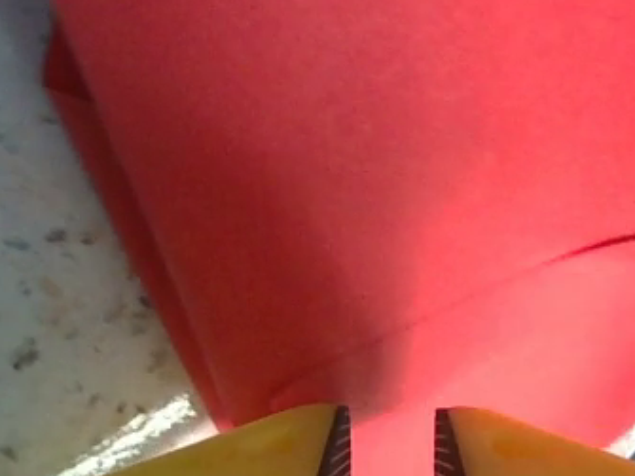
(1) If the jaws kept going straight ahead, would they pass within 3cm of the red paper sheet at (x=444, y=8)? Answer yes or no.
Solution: No
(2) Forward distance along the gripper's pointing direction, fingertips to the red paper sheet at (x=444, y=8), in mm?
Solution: About 6mm.
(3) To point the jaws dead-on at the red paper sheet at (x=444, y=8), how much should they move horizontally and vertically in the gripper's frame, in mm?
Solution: Right: 5mm, then up: 53mm.
